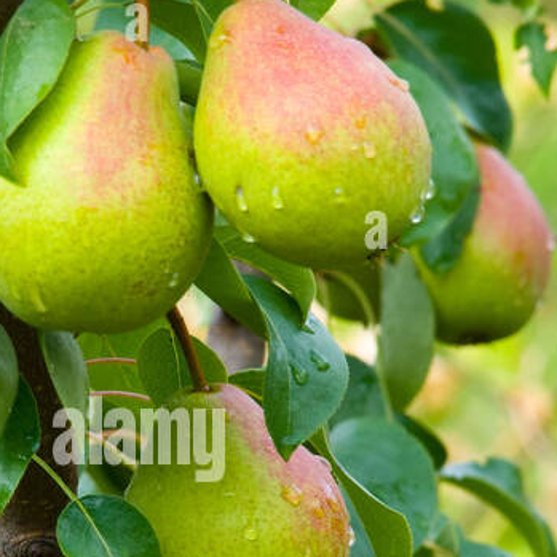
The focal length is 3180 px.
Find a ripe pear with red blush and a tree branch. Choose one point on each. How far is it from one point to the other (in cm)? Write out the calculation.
Ripe pear with red blush: at (94, 197), depth ~ 86.4 cm
Tree branch: at (42, 498), depth ~ 99.2 cm
Offset across the image ~ 8.3 cm
Depth offset = 99.2 - 86.4 = 12.8 cm
Total distance = sqrt(offset across the image**2 + depth offset**2) = sqrt(8.3**2 + 12.8**2) = 15.3 cm
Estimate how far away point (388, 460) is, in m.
1.243
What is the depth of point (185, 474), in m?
0.978
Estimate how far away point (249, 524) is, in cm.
96.5
